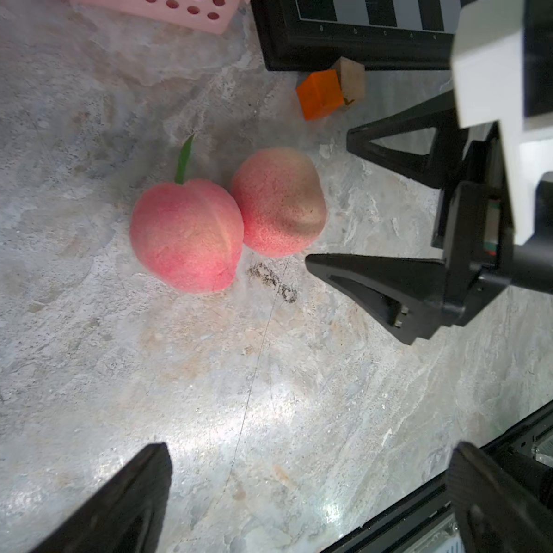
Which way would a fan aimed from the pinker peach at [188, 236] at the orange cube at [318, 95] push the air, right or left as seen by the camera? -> right
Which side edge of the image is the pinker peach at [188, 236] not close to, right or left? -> right
